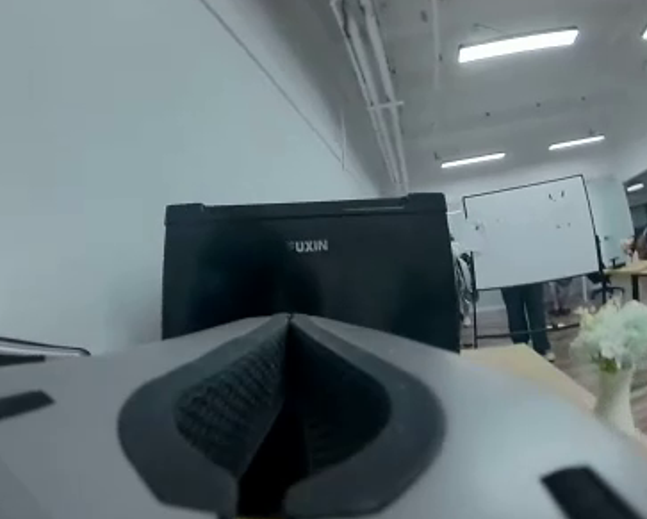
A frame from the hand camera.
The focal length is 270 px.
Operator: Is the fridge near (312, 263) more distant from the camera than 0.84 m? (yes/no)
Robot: No
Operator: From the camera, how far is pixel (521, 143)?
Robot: 4.37 m from the camera.
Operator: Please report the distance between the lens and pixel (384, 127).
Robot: That's 3.07 m.
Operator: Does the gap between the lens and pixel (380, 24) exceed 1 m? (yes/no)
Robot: Yes
